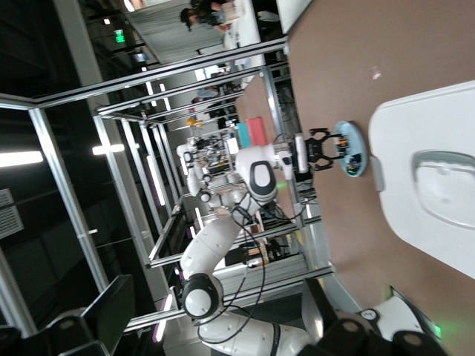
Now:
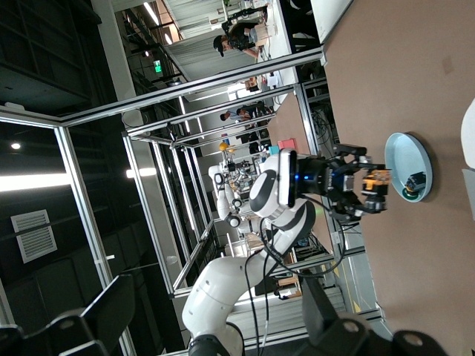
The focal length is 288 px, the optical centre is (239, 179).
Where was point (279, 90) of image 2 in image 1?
[247, 72]
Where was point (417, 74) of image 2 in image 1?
[356, 76]
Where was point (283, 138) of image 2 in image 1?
[250, 116]
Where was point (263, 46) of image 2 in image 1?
[231, 24]
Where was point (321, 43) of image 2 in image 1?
[285, 33]
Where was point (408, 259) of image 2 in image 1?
[351, 223]
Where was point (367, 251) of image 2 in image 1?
[322, 219]
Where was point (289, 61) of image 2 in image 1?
[257, 49]
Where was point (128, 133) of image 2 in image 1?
[99, 111]
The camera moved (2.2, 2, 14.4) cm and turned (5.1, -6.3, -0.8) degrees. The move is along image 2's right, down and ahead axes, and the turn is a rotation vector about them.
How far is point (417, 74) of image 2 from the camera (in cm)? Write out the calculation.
In image 1: (356, 76)
Lens distortion: small
Without the rotation = (356, 76) rotated by (-5.1, 6.3, 0.8) degrees = (392, 101)
Parallax in y = 101 - 74 = 27 px
Pixels from centre = 101 - 179 = -78 px
Depth = (focal length * move down - pixels from centre * move ahead) / parallax = (288 * 2 - (-78) * 14.4) / 27 = (576 - (-1123.2)) / 27 = 1699.2 / 27 = 62.9 cm
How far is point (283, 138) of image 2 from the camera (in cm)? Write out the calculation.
In image 1: (250, 116)
Lens distortion: small
Without the rotation = (250, 116) rotated by (-5.1, 6.3, 0.8) degrees = (282, 142)
Parallax in y = 142 - 138 = 4 px, too small to triangulate
Depth by eye ~ 308.8 cm
